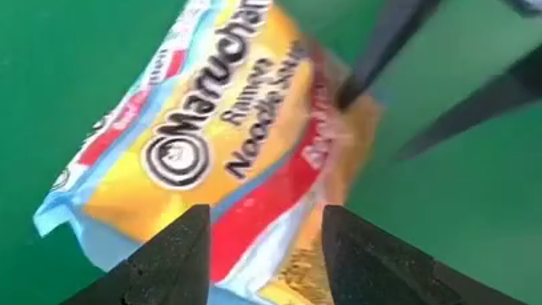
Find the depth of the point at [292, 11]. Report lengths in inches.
around 9.4 in
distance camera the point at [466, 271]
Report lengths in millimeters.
around 251 mm
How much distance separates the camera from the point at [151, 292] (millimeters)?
around 62 mm
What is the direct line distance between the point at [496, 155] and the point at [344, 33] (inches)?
around 5.2 in
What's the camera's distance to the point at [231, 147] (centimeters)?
around 16.1 cm
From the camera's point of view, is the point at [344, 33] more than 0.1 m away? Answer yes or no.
yes
